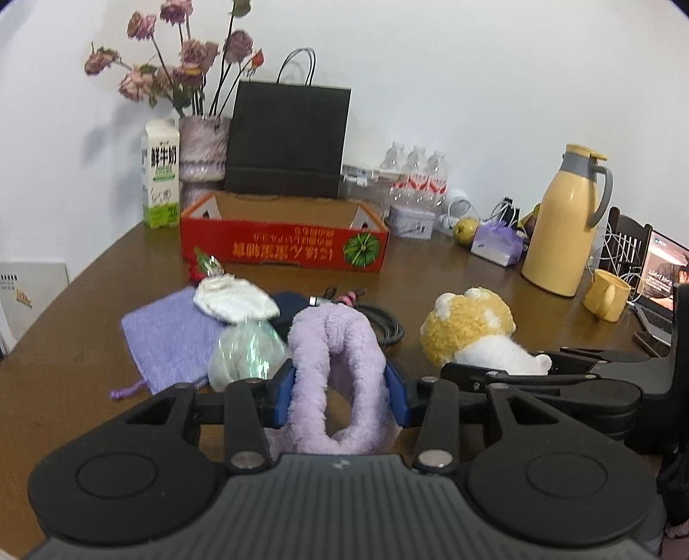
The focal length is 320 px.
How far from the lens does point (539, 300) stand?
51.7 cm

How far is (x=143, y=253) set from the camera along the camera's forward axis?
1.546 ft

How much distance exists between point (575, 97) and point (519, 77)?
285mm

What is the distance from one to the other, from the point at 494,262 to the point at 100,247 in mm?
1049

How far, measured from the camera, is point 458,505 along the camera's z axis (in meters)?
0.045

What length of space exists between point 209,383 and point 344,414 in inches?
4.50

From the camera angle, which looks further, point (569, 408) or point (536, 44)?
point (536, 44)

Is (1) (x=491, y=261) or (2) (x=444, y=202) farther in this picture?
(2) (x=444, y=202)

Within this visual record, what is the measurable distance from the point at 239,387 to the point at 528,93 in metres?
1.113

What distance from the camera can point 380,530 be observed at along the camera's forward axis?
0.041m

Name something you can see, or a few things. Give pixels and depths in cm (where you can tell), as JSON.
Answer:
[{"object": "shiny bag", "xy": [245, 349], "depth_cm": 22.0}, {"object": "black paper bag", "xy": [288, 142], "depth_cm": 63.5}, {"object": "cluttered wooden table", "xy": [473, 276], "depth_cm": 57.2}, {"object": "open red cardboard box", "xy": [283, 237], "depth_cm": 46.9}, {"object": "black cable", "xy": [387, 323]}, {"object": "fluffy purple headband", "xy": [333, 366]}]

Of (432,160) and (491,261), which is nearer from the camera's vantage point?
(491,261)

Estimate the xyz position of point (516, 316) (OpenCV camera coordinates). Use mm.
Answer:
(269, 46, 443)

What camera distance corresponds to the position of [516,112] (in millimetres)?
782

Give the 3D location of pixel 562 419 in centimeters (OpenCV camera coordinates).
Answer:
(5.9, 3.6, 6.6)

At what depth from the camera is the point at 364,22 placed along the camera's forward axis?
2.015 ft

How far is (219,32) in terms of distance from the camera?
561mm

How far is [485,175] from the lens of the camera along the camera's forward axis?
0.863 metres
